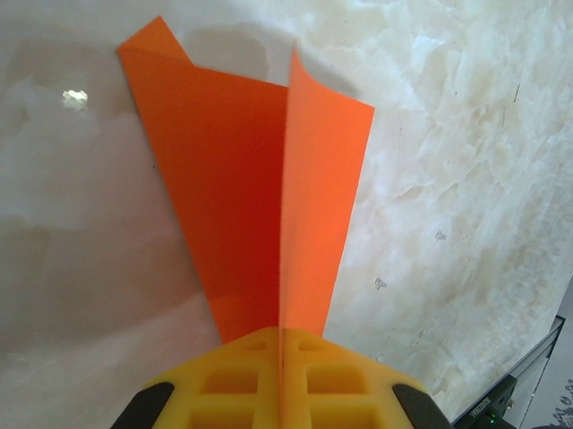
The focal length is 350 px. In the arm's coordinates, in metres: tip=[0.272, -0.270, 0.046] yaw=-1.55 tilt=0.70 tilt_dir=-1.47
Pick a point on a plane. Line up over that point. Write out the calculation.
Plane: at (242, 197)
Going straight down, the gripper lands at: (226, 296)
Error right in the image: about 0.008 m
Error up in the image: about 0.032 m
Image right, in the arm's axes = (cos(yaw), sin(yaw)) = (cos(-1.55), sin(-1.55)) = (0.021, -1.000)
Image up, in the arm's axes = (-sin(yaw), cos(yaw)) = (1.000, 0.021)
Move = error right * image right + error up * image up = 0.008 * (0.021, -1.000) + 0.032 * (1.000, 0.021) = (0.032, -0.007) m
Target = tip + move = (0.272, -0.270) + (0.032, -0.007) = (0.304, -0.277) m
Length of the move = sqrt(0.032^2 + (-0.007)^2) = 0.033 m
Already lined up (within 0.02 m)? 0.033 >= 0.02, so no
